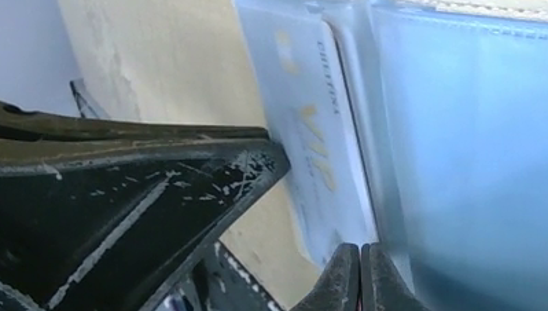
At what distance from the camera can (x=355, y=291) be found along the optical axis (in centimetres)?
10.9

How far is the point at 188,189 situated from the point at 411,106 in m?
0.08

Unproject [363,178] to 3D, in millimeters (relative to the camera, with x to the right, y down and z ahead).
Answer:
(24, 6, 154)

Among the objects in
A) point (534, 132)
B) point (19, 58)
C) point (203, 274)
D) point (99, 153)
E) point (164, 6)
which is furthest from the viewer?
point (19, 58)

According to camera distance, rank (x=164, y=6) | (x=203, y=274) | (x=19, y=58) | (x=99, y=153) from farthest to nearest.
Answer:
1. (x=19, y=58)
2. (x=203, y=274)
3. (x=164, y=6)
4. (x=99, y=153)

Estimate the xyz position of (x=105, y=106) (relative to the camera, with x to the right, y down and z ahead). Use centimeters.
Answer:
(-15.2, -4.4, 58.2)

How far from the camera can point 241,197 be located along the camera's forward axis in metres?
0.19

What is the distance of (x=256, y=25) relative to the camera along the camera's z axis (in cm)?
18.4

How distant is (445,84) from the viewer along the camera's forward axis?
0.382 feet

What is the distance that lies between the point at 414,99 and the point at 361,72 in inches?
0.68

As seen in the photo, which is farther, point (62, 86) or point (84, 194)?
point (62, 86)

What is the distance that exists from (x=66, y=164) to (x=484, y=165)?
112 mm

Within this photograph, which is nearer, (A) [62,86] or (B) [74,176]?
(B) [74,176]

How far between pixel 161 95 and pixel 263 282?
130 millimetres

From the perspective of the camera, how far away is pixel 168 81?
334 millimetres

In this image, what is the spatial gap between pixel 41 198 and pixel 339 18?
0.10 metres

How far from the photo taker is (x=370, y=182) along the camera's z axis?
6.02 inches

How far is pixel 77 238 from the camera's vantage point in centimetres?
18.0

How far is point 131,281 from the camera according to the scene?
0.19 metres

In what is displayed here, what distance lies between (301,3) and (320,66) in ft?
0.06

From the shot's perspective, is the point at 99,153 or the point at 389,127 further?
the point at 99,153

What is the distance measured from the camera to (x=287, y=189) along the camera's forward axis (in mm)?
207

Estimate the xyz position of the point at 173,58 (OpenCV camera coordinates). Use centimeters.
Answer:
(-4.8, -4.8, 31.2)
